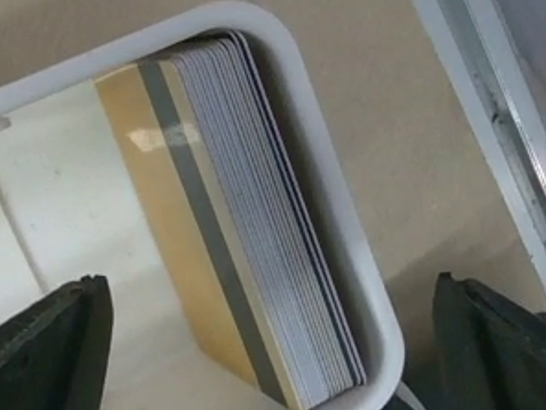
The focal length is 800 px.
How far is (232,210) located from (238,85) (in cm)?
2.6

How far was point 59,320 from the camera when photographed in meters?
0.119

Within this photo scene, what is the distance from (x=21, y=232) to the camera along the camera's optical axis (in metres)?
0.210

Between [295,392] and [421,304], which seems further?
[421,304]

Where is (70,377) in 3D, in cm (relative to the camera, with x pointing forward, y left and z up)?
(12.4, 3.1, -2.6)

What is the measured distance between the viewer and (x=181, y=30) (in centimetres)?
15.8

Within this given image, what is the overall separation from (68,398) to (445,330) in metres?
0.069

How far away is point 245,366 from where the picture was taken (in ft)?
0.656

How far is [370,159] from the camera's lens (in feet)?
0.787

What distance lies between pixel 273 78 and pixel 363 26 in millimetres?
78

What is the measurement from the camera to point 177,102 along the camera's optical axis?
0.543ft

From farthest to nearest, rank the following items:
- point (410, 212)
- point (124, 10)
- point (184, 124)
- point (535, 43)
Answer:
point (535, 43)
point (410, 212)
point (124, 10)
point (184, 124)

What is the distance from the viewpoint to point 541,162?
287 millimetres

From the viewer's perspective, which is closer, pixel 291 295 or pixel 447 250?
pixel 291 295

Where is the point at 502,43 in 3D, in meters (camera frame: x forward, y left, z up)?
(0.274, -0.080, 0.057)

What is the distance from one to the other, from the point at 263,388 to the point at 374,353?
0.029 meters

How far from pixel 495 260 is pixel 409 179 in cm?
4.3

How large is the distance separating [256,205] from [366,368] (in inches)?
1.88

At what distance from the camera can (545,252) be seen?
29.1cm

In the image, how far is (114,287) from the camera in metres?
0.220

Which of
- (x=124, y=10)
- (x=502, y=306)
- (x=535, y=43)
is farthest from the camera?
(x=535, y=43)

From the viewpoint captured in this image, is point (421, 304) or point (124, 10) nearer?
point (124, 10)

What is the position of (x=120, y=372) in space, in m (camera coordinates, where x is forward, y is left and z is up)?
(0.222, 0.041, -0.045)
